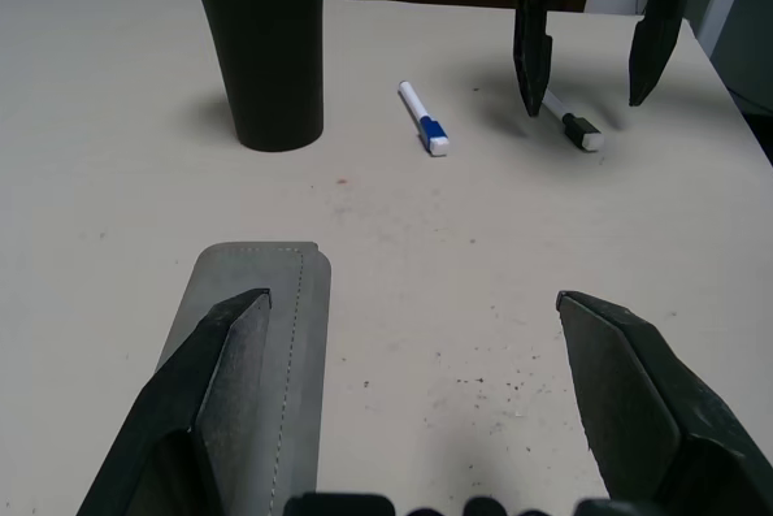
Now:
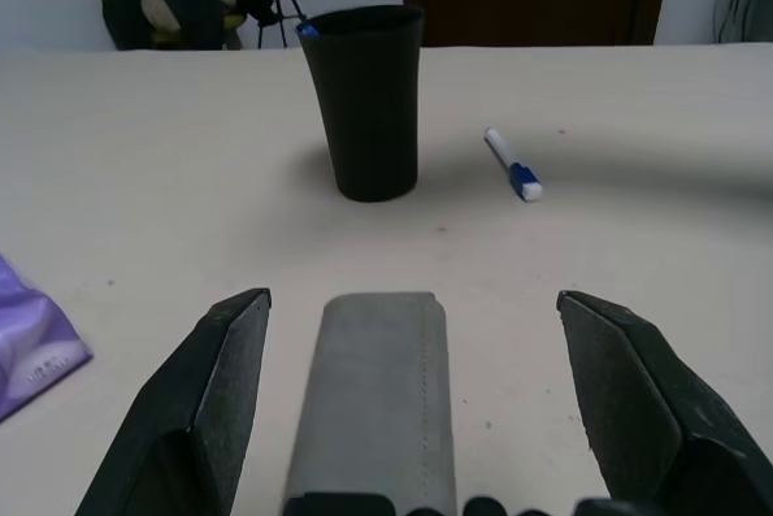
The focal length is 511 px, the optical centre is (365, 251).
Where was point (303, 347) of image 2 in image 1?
[175, 302]
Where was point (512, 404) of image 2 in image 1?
[394, 362]
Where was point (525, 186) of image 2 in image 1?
[433, 140]
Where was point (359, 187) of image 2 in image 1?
[258, 135]
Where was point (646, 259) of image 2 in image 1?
[545, 216]
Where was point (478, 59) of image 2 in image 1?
[402, 13]
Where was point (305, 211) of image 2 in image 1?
[198, 158]
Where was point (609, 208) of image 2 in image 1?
[515, 165]
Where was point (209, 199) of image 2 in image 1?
[92, 142]
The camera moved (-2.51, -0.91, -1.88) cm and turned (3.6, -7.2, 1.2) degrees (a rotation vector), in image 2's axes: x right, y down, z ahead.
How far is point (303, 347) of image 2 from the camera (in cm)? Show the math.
In image 1: (175, 302)
Lens distortion: small
Without the rotation = (175, 302) rotated by (-3.6, 7.2, -1.2) degrees = (245, 335)
Shift in x = 245 − 303 = -58 px
Pixels from centre = 245 − 365 = -120 px
Depth = (focal length × move right − pixels from centre × move ahead) / shift = (511 × (-2.51) − (-120) × (-1.88)) / (-58) = (-1282.61 − 225.6) / (-58) = -1508.21 / (-58) = 26.0 cm
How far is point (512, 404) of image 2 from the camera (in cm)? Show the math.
In image 1: (394, 362)
Lens distortion: small
Without the rotation = (394, 362) rotated by (-3.6, 7.2, -1.2) degrees = (463, 397)
Shift in x = 463 − 512 = -49 px
Pixels from centre = 463 − 365 = 98 px
Depth = (focal length × move right − pixels from centre × move ahead) / shift = (511 × (-2.51) − 98 × (-1.88)) / (-49) = (-1282.61 − (-184.24)) / (-49) = -1098.37 / (-49) = 22.4 cm
